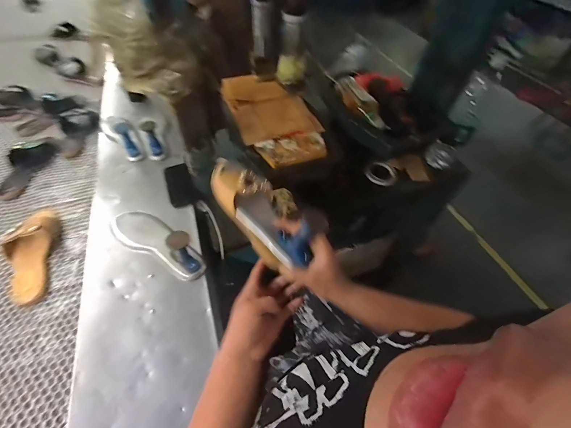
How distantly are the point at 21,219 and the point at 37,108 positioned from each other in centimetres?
57.4

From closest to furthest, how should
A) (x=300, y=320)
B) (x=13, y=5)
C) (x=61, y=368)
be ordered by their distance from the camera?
(x=61, y=368)
(x=300, y=320)
(x=13, y=5)

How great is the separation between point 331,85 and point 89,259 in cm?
81.1

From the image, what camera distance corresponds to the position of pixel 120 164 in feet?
2.72

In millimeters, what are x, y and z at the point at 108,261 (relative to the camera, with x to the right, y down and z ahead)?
(-392, 106, 622)

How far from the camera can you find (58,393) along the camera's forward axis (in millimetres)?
485

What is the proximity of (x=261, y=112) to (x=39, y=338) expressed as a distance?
0.70m

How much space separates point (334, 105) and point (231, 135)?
0.36 meters

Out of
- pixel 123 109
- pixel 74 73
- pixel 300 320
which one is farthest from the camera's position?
pixel 74 73

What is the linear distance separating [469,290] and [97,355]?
134.1cm

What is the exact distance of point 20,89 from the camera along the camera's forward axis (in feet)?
3.50

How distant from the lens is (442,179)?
949mm

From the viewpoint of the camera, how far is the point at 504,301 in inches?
45.68

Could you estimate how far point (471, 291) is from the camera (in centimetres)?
121.6

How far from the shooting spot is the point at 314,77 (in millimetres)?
943

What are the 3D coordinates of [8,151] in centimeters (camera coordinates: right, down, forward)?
(-83.4, -18.8, 84.4)

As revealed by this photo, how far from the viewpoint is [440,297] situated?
1269 millimetres

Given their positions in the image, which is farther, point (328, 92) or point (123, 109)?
point (123, 109)

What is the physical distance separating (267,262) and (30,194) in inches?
29.18

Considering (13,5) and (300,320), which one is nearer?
(300,320)

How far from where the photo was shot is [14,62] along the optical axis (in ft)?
3.99

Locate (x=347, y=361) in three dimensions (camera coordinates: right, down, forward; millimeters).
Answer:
(84, 201, 380)
